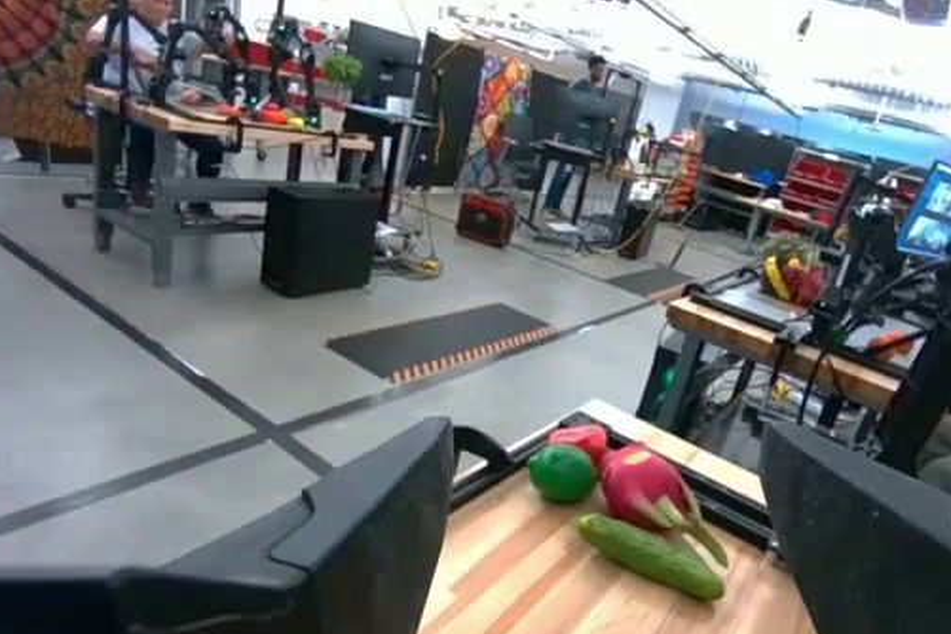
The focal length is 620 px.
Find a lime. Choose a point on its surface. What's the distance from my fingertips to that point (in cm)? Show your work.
Where the fingertips would meet: pixel (621, 450), depth ≈ 11.0 cm
Lime: pixel (562, 467), depth ≈ 73.0 cm
Ahead = object depth - fingertip depth = 73.0 - 11.0 = 62.0 cm
Right of the fingertips ≈ -1.2 cm
Down from the fingertips ≈ 12.9 cm
Distance = sqrt(ahead^2 + right^2 + down^2) = sqrt(62.0^2 + (-1.2)^2 + 12.9^2) = 63.3 cm
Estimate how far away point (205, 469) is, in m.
1.912
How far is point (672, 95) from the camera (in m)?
5.526
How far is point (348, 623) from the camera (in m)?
0.065
